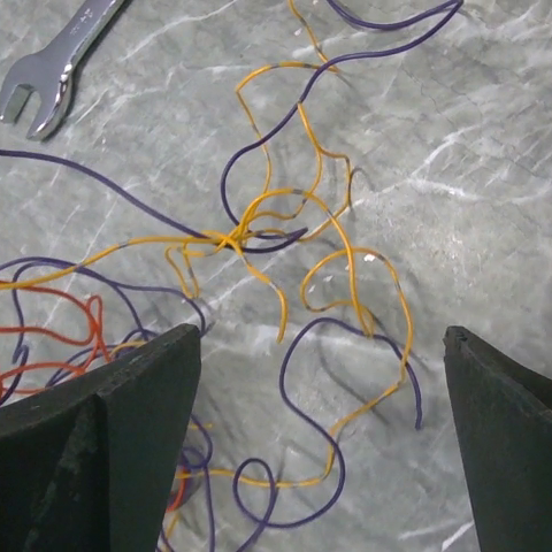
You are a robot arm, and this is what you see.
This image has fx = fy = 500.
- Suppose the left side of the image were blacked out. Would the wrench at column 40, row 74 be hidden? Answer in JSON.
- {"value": "yes"}
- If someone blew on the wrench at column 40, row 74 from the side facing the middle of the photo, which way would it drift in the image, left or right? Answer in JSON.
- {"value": "left"}
